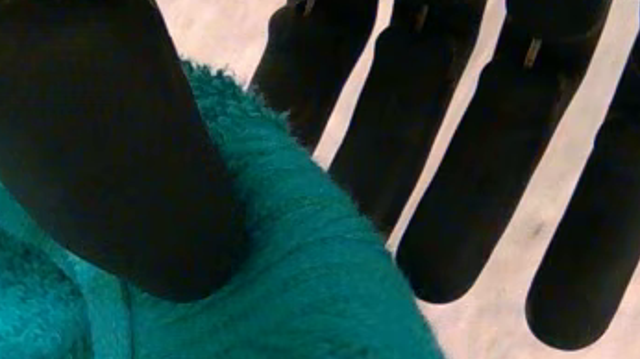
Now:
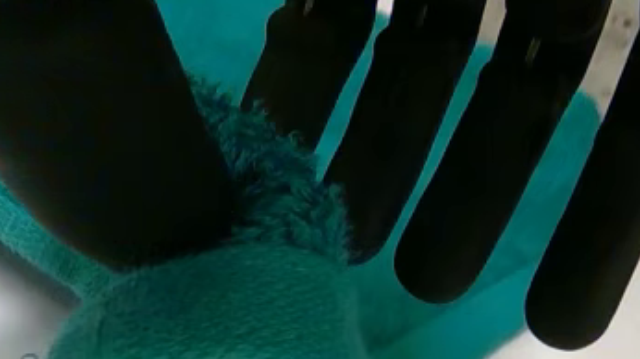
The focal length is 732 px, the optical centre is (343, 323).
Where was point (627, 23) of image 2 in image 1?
out of view
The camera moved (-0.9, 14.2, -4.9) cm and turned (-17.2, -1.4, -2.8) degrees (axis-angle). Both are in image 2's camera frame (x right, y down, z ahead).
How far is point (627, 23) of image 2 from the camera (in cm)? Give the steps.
Same point in image 1: out of view, so can't triangulate
Depth ~ 52.0 cm
